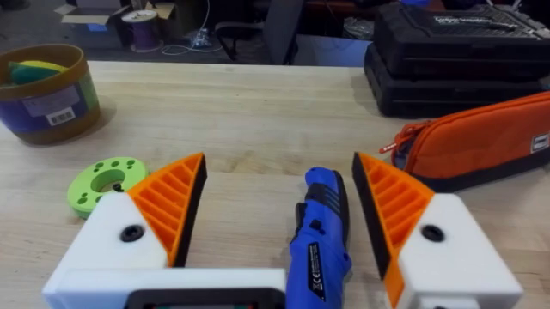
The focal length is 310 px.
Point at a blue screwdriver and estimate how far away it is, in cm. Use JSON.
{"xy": [316, 240], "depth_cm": 28.1}
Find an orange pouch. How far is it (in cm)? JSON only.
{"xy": [481, 142], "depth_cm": 34.9}
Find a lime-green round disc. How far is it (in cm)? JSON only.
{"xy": [103, 182], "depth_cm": 38.6}
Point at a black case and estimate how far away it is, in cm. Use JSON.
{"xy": [464, 56], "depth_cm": 43.7}
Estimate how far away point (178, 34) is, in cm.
303.0
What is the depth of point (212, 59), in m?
2.740
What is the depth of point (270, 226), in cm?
34.3
